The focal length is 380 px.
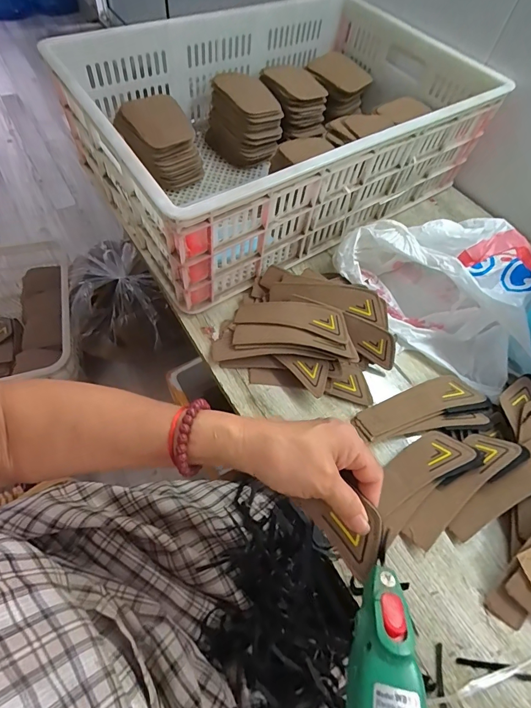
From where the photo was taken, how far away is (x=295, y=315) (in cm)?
49.2

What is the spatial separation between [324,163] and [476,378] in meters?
0.347

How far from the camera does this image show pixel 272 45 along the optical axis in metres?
0.712

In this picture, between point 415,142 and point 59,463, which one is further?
point 415,142

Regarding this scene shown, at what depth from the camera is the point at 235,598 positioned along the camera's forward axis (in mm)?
395

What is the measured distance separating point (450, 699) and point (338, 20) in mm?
1092

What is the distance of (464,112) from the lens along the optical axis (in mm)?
541

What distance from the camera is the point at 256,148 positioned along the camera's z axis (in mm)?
672

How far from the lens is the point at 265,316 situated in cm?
50.6

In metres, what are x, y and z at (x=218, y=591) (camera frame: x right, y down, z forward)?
(-0.047, 0.230, 0.391)

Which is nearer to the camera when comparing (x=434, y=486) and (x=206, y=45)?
(x=434, y=486)

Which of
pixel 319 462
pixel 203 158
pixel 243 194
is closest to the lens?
pixel 319 462

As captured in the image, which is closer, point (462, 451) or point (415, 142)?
point (462, 451)

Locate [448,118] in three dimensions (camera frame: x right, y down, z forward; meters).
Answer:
(0.270, -0.350, 0.533)

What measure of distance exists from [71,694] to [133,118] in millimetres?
756

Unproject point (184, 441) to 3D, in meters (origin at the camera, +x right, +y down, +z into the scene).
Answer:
(-0.060, 0.063, 0.283)

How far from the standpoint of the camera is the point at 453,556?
42.1cm

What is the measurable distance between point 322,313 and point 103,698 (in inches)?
15.52

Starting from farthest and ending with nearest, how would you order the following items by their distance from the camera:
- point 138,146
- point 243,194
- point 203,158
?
point 203,158 → point 138,146 → point 243,194

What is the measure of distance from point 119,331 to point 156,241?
47.0 centimetres

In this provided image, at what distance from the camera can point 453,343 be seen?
52.9 centimetres

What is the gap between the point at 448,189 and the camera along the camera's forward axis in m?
0.720

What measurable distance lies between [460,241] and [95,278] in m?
0.795
